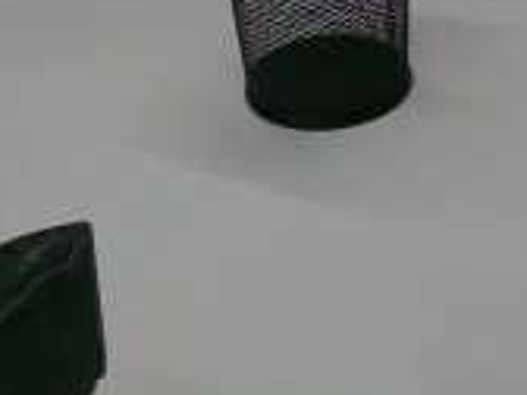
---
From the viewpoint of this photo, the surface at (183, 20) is 16.8 inches away.
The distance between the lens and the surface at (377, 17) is 11.2 inches.
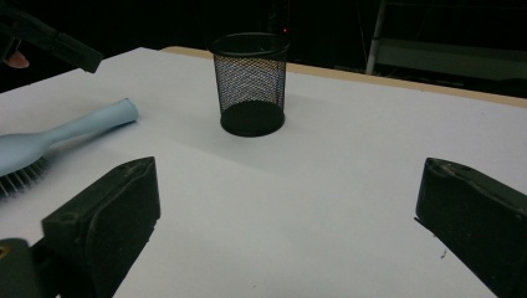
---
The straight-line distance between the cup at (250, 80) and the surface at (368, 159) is 5.8 inches.
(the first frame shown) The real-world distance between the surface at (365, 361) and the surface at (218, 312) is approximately 2.2 inches.
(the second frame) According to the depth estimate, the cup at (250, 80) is 11.0 inches from the camera.
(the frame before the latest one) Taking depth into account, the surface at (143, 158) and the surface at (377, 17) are 4.8 inches apart.
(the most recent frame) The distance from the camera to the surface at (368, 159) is 11.1 inches.
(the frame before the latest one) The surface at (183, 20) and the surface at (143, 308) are 9.3 inches apart.
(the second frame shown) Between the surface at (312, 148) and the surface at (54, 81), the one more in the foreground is the surface at (312, 148).
